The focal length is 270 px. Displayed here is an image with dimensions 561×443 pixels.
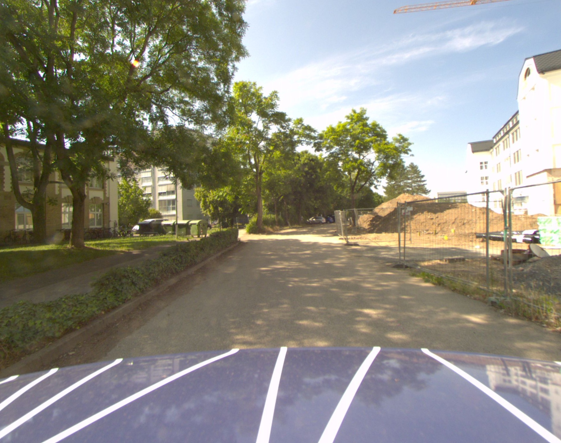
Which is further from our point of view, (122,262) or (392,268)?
(122,262)

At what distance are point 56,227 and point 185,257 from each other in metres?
21.1

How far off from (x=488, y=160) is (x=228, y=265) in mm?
82506

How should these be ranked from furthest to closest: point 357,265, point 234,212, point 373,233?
point 234,212 > point 373,233 > point 357,265

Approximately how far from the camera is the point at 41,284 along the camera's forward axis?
280 inches

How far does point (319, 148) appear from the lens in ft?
88.9

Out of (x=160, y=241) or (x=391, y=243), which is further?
(x=160, y=241)

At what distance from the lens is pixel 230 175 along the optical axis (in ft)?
38.4

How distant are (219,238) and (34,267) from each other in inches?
250

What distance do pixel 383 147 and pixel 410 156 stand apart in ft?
9.45

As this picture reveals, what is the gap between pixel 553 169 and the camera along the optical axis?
30.3 meters

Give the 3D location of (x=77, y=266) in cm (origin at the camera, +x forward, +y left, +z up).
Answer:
(959, 694, -153)

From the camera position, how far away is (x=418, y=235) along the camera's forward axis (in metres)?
20.0

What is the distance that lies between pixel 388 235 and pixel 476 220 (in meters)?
5.90

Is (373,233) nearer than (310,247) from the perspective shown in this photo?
No

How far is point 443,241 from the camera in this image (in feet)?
52.0

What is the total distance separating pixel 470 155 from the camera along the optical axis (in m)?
73.9

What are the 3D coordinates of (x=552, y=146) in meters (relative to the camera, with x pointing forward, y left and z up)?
(30.07, -30.61, 8.44)

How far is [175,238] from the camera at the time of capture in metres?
21.5

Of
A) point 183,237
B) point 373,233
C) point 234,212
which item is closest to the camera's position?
point 183,237

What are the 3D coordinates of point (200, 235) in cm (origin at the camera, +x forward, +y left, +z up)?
(2222, 634, -110)

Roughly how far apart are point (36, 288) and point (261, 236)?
17.7 metres

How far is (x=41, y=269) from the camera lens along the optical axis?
8985mm
